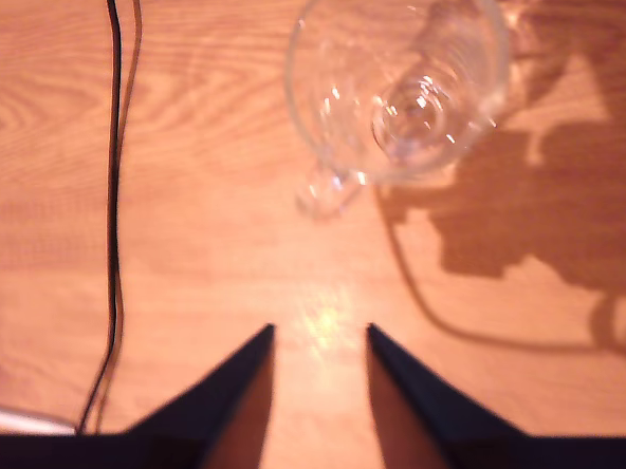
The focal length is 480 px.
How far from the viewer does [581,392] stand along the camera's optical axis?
0.227 m

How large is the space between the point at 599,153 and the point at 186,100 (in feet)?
0.706

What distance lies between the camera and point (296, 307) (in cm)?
26.6

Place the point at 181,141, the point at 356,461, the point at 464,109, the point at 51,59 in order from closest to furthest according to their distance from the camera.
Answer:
the point at 464,109 < the point at 356,461 < the point at 181,141 < the point at 51,59

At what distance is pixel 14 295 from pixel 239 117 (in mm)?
195

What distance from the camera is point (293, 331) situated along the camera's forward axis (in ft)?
0.875

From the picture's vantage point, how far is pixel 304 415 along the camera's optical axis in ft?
0.876

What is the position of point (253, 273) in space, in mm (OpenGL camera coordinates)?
(-34, -22, -272)

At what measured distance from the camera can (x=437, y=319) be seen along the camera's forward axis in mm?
245

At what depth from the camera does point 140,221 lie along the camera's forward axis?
11.44 inches

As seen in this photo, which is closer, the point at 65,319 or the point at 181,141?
the point at 181,141

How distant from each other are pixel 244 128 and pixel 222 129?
14mm

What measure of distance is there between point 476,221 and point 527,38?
0.089 m

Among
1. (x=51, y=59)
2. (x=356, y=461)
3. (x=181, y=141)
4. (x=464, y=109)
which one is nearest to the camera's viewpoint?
(x=464, y=109)

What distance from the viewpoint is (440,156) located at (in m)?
0.241

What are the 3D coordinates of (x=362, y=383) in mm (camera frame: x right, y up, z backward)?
(26, -80, -257)

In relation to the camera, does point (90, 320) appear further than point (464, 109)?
Yes

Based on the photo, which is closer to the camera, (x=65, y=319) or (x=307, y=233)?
(x=307, y=233)

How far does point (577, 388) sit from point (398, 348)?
0.161 meters

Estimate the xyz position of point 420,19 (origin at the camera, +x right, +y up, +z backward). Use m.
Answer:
(0.053, 0.107, -0.241)

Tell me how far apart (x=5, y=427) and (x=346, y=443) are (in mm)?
235

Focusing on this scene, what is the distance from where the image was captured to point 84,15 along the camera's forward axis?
294mm

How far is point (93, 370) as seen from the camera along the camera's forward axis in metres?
0.304
